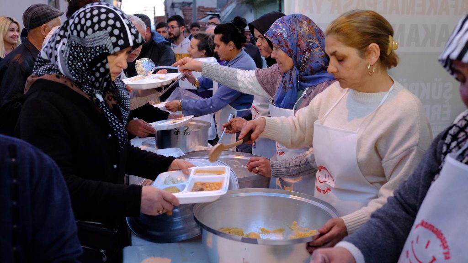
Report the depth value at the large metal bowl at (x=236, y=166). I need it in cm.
260.6 cm
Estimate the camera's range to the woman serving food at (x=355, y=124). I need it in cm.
206.8 cm
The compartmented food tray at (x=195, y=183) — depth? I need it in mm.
2073 mm
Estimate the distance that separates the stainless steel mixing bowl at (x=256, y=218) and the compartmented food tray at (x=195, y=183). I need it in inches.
9.7 in
